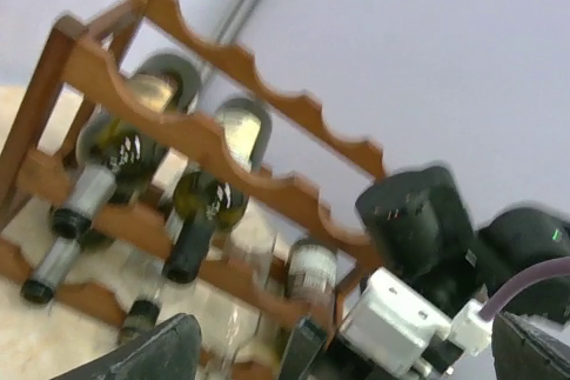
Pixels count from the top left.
Q: left or right of the gripper, the wine rack at pixel 78,64?
A: left
Q: I need the approach-axis distance from the fingertips to the wine rack at pixel 78,64.
A: 0.262 meters
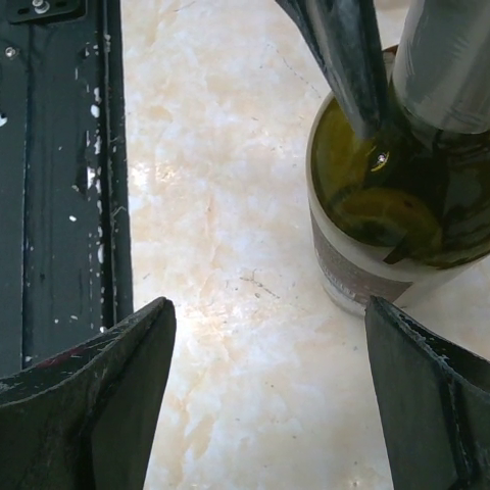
Q: left or right of the gripper, the bottle at pixel 424,189?
A: right
Q: I need the approach-axis distance from the fingertips to the bottle at pixel 424,189.
A: 0.010 meters
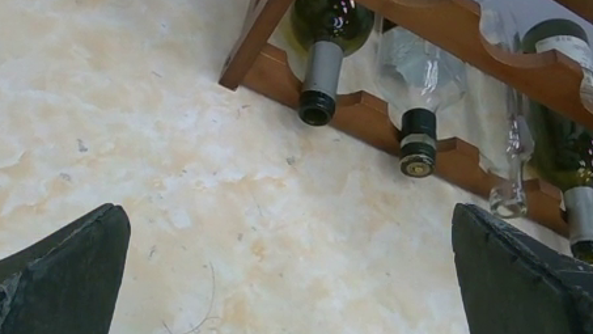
Q: left or right of the gripper, the labelled wine bottle at pixel 330,20?
A: right
Q: I need the approach-axis distance from the fingertips to the labelled wine bottle at pixel 330,20.
A: 0.305 meters
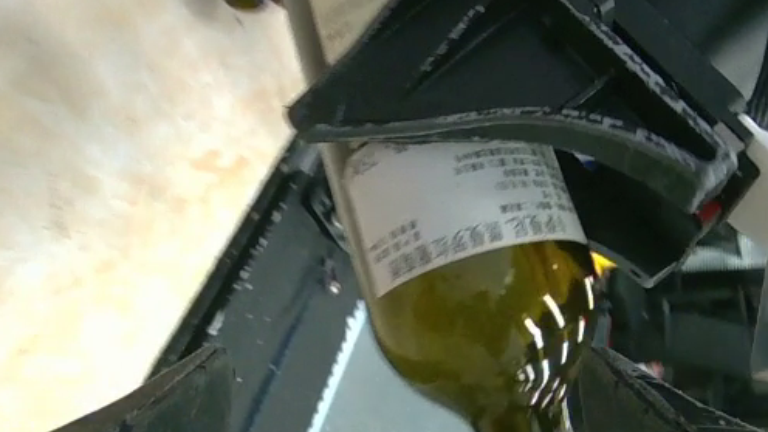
Q: left or right of the gripper, the wine bottle at pixel 459,222?
A: right
Q: I need the approach-axis distance from the fingertips to the wine bottle at pixel 459,222.
A: 0.051 meters
